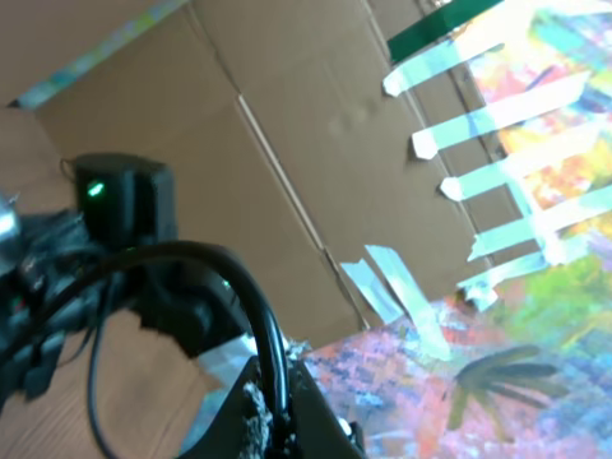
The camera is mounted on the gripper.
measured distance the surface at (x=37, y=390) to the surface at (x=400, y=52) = 0.809 m
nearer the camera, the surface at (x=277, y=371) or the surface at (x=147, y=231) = The surface at (x=277, y=371)
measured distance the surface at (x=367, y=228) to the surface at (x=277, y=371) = 0.851 m
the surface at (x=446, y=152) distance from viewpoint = 0.865 m
